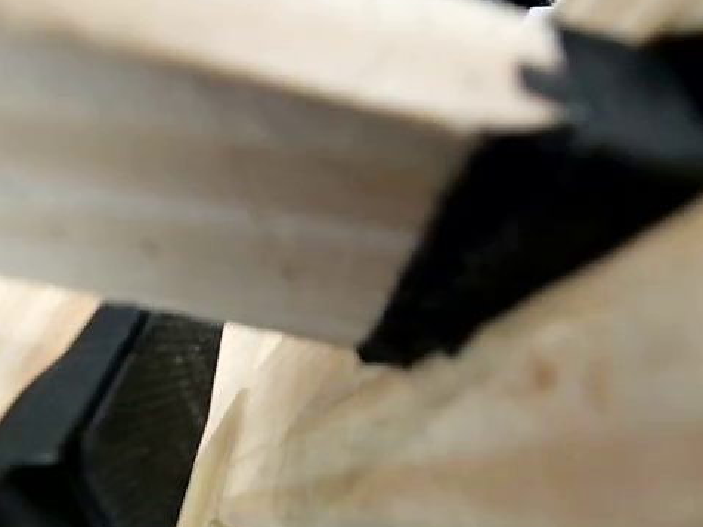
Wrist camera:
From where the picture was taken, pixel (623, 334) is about 1.5 in away.
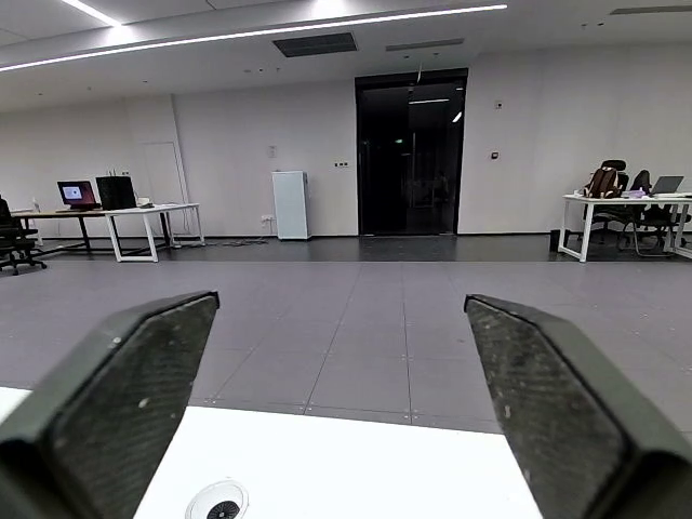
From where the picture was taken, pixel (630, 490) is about 1.9 in away.
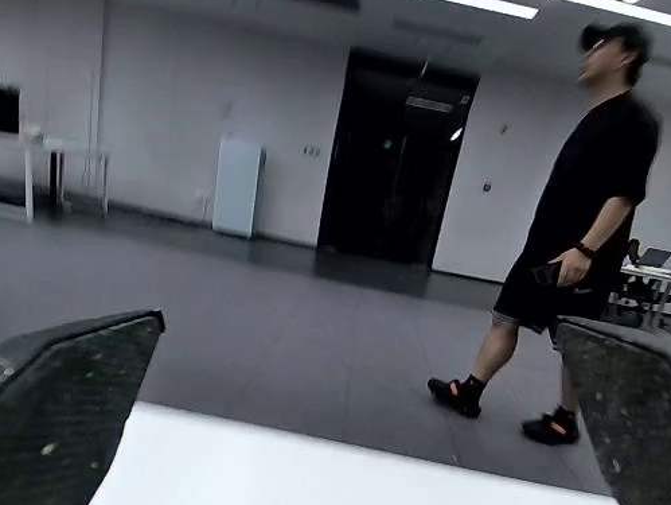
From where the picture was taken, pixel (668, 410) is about 2.3 in away.
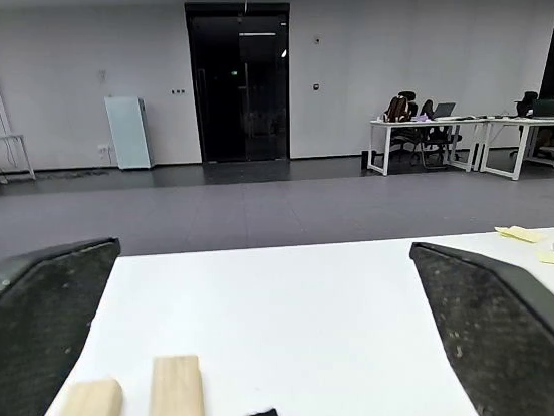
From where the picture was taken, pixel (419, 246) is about 3.7 in away.
